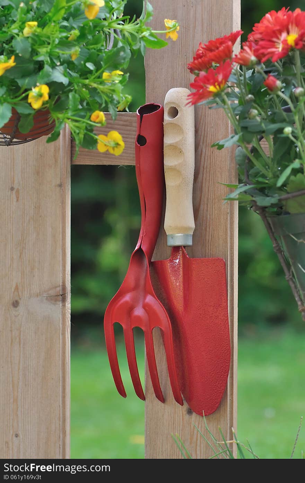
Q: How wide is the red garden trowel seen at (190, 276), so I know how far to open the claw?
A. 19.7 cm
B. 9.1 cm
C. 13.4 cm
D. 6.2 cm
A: D.
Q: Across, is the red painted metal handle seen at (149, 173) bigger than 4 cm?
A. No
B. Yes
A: A.
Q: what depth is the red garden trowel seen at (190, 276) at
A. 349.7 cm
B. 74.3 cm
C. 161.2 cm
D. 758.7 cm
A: B.
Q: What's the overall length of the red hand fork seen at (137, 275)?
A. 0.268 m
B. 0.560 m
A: A.
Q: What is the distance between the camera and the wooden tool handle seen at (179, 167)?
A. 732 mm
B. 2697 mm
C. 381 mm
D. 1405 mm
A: A.
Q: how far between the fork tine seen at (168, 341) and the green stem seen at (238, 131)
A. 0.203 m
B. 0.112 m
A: A.
